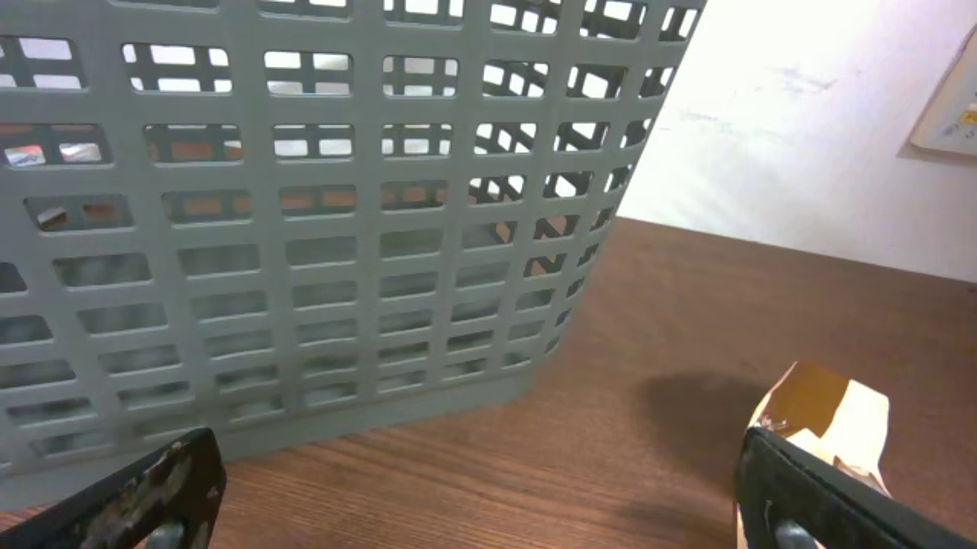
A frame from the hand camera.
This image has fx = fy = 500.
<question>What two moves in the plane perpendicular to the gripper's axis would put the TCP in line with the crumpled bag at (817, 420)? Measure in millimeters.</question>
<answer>206mm right, 139mm down</answer>
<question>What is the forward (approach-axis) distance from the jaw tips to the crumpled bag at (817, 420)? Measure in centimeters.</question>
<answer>About 16.9cm</answer>
